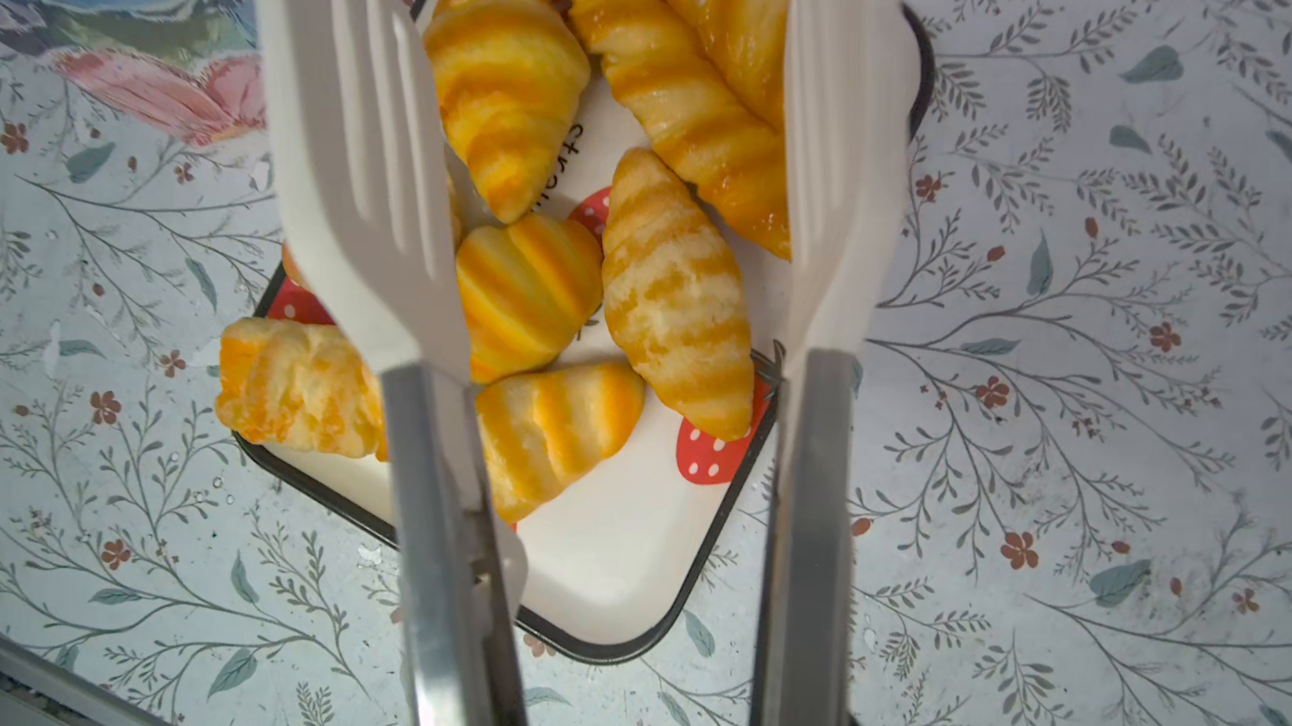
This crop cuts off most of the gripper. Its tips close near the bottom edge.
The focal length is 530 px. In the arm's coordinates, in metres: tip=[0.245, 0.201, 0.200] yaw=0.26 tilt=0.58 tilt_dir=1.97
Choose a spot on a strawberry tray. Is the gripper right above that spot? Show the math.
Strawberry tray: at (607, 558)
Spot straight below the gripper: (664, 530)
Offset right in the image ≈ -0.030 m
Offset up in the image ≈ -0.014 m
Image right, in the arm's axes = (cos(yaw), sin(yaw)) = (cos(0.26), sin(0.26)) = (0.966, 0.257)
Image up, in the arm's axes = (-sin(yaw), cos(yaw)) = (-0.257, 0.966)
Move = offset right * image right + offset up * image up = -0.030 * (0.966, 0.257) + (-0.014) * (-0.257, 0.966) = (-0.025, -0.021) m
Goal = tip + move = (0.245, 0.201) + (-0.025, -0.021) = (0.220, 0.180) m
Distance to move = sqrt((-0.025)^2 + (-0.021)^2) = 0.033 m
Lined up (within 0.02 m)? 0.033 >= 0.02, so no
